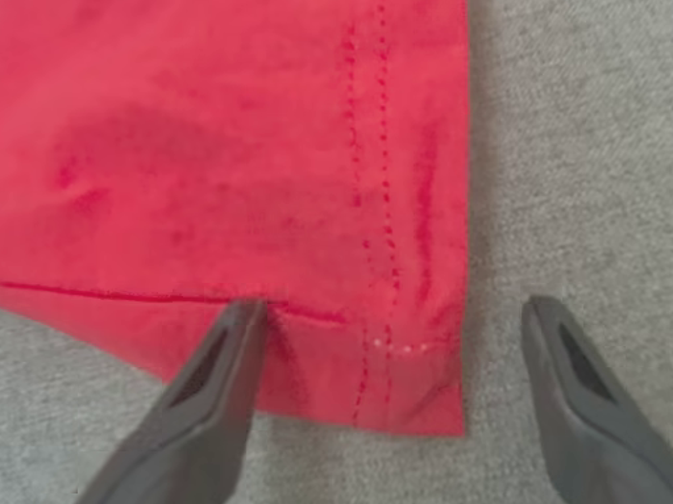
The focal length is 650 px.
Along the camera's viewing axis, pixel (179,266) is 127mm out.
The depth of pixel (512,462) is 94mm.
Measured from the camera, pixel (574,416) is 80mm away.
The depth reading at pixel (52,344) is 138mm.
